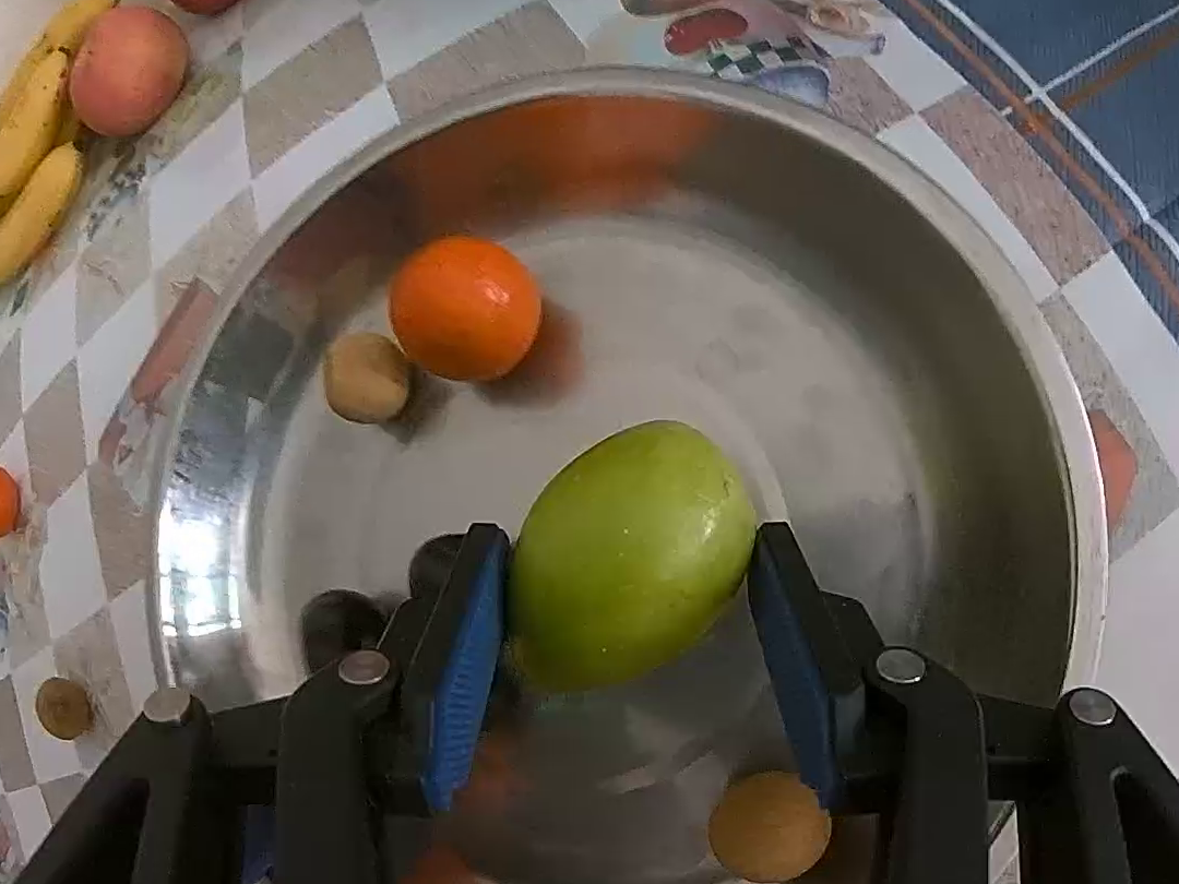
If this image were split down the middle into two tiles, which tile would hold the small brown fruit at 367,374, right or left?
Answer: left
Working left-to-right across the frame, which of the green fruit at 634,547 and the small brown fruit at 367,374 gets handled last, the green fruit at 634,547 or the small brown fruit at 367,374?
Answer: the green fruit
